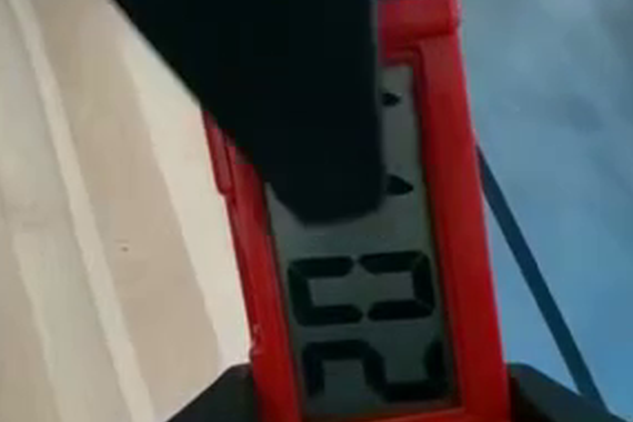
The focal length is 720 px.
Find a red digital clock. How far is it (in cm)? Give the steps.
Pixel: (372, 305)
Edge pixels: (239, 261), (482, 224)
Span in the image = sqrt((482 - 239)^2 + (261 - 224)^2) = 246 px
True span ≈ 3.2 cm
Distance from the camera = focal length * true span / span in the image = 720 * 3.2 / 246 = 9.4 cm
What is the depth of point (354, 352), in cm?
9.7
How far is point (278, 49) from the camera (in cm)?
7.6
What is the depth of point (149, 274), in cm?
40.1
